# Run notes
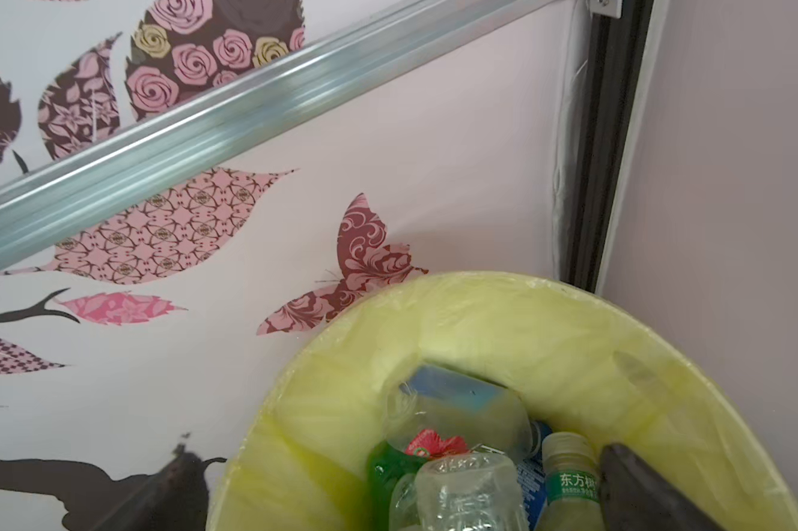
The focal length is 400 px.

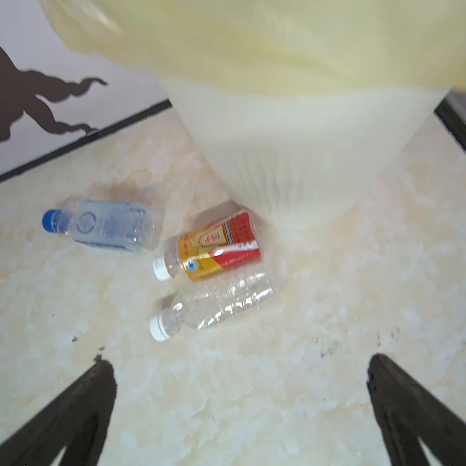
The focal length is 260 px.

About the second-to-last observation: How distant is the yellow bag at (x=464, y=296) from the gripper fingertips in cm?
18.7
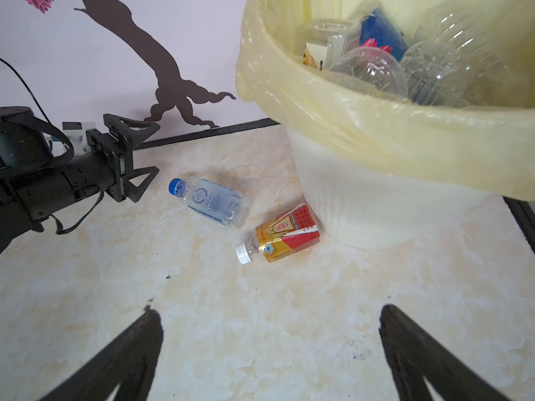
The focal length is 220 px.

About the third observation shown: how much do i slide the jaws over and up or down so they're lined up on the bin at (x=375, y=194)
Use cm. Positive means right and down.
+8.6, -0.4
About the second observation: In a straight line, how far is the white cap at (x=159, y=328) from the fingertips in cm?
24.1
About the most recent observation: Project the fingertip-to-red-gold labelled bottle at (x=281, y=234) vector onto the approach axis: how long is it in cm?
21.2
